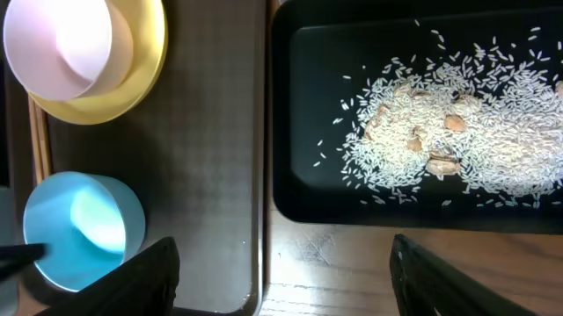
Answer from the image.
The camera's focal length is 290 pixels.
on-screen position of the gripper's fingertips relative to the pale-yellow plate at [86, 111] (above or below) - below
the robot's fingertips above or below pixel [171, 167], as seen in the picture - below
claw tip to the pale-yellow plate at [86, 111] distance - 0.31m
